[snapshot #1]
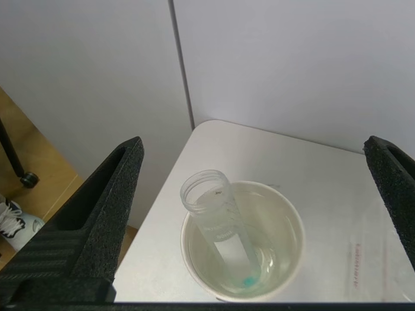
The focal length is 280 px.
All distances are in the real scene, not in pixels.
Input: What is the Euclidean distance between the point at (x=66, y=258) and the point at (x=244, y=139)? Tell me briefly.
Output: Somewhere around 28.7 cm.
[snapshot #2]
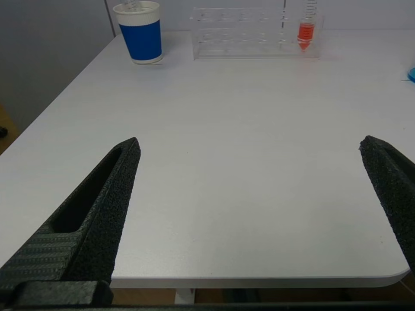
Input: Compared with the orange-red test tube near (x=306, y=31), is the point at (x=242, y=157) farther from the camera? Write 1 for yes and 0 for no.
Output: 0
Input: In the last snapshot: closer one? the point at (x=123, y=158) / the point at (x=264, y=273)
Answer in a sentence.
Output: It looks like the point at (x=123, y=158) is nearer.
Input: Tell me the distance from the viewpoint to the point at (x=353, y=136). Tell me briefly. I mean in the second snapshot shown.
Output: Approximately 32.8 cm.
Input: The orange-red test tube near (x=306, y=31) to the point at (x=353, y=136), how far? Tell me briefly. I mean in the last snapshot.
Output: Roughly 26.0 cm in a straight line.
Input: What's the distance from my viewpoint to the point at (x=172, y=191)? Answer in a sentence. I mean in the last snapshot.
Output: The point at (x=172, y=191) sits about 28.7 cm away.
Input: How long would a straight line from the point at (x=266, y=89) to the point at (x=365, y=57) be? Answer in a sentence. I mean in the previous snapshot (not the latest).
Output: It's about 10.1 cm.
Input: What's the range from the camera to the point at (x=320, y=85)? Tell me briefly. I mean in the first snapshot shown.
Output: About 26.5 cm.
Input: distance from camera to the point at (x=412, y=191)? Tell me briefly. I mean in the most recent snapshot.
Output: Roughly 8.3 cm from the viewpoint.
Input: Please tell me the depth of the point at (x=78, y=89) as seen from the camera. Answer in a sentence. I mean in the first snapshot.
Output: The camera is 46.1 cm from the point at (x=78, y=89).
